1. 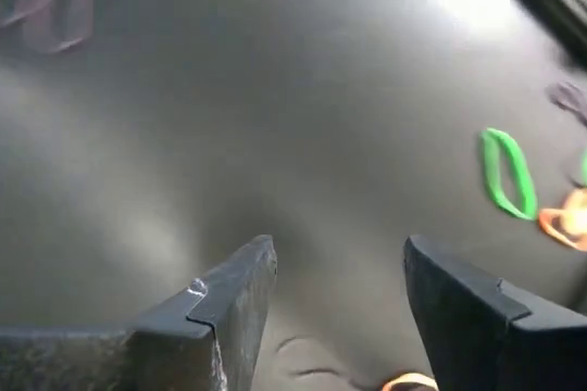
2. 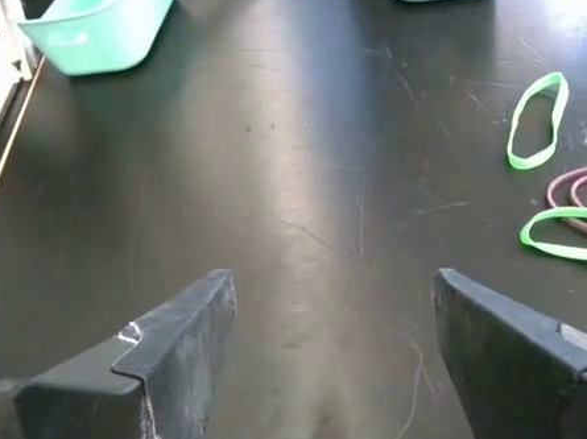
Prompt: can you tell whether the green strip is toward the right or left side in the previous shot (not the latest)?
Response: right

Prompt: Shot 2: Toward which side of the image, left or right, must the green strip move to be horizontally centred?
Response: left

